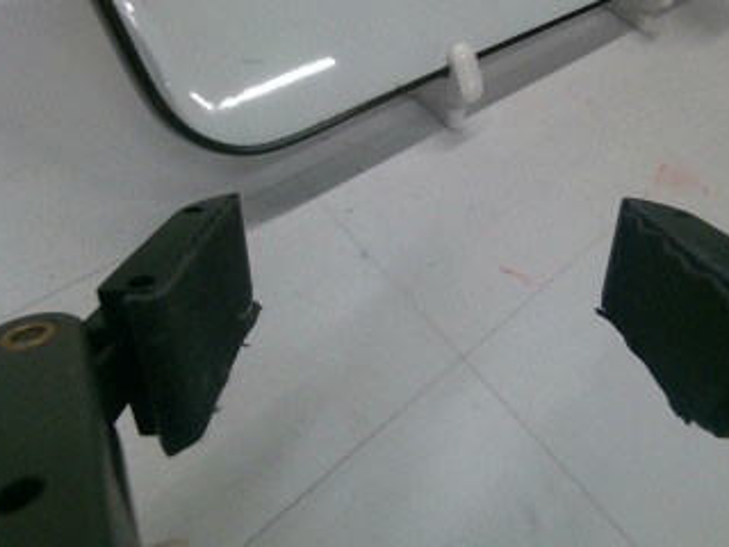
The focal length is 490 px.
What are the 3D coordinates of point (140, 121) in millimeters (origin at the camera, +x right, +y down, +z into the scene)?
(-85, -58, 193)

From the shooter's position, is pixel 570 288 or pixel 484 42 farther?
pixel 484 42

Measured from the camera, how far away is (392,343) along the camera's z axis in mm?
160

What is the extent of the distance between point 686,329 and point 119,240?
16.0 centimetres

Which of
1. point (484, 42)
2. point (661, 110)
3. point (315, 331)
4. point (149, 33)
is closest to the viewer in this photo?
point (149, 33)

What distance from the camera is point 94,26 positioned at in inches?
8.52

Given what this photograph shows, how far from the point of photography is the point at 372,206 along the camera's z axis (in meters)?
0.188

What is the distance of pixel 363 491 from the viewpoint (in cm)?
13.5

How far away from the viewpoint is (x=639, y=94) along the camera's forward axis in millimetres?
254

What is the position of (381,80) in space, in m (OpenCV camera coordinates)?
(0.006, -0.070, 0.178)

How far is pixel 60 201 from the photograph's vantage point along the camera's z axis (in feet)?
0.557

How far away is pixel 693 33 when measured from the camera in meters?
0.299

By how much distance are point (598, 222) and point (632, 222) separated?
12.2 cm

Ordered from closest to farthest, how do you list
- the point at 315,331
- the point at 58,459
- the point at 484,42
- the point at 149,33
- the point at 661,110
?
the point at 58,459, the point at 149,33, the point at 315,331, the point at 484,42, the point at 661,110

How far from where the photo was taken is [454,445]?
14.5cm

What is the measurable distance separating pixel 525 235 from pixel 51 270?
16.4cm

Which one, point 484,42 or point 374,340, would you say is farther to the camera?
point 484,42

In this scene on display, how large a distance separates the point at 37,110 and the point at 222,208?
0.454ft

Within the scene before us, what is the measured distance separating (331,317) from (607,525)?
10.3cm

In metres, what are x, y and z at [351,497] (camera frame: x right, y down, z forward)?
(-0.003, 0.061, 0.134)

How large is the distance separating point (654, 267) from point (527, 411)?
0.270ft

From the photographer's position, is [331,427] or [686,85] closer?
[331,427]

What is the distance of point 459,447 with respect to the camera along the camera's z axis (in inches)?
5.70
